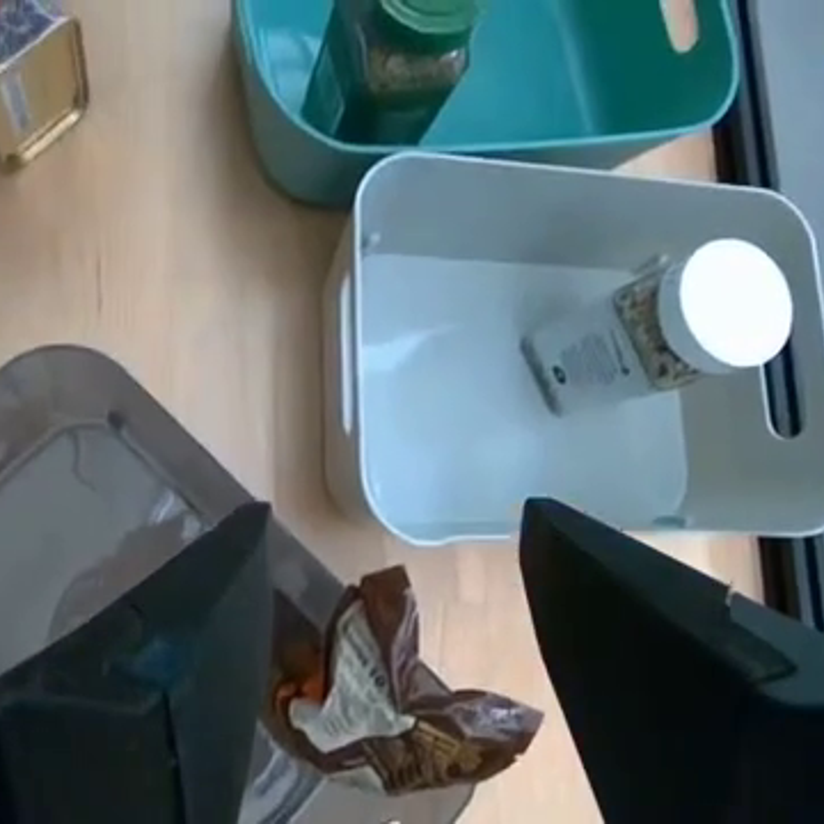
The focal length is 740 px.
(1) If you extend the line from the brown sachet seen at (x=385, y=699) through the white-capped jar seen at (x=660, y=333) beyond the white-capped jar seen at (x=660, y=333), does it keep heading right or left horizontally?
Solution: right
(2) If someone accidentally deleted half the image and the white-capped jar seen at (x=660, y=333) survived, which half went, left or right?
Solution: left
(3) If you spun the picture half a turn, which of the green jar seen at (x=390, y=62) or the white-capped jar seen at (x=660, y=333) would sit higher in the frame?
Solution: the white-capped jar
